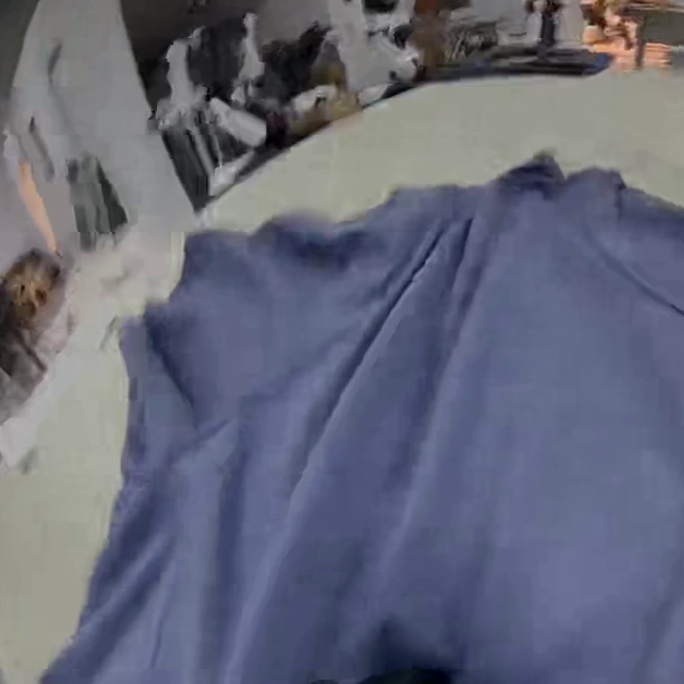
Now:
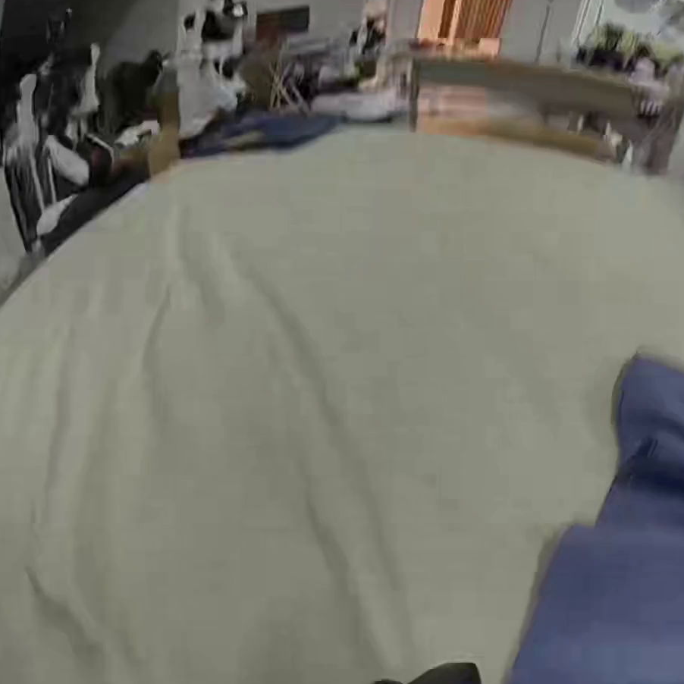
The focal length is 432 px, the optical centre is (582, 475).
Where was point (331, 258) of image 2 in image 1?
out of view
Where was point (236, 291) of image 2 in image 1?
out of view
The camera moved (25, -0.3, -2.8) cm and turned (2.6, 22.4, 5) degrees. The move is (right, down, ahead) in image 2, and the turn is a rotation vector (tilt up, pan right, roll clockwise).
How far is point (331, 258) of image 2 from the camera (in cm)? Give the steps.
Same point in image 1: out of view, so can't triangulate
Estimated depth ≈ 29.3 cm
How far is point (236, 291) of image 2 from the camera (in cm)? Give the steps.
Same point in image 1: out of view, so can't triangulate
Estimated depth ≈ 24.5 cm
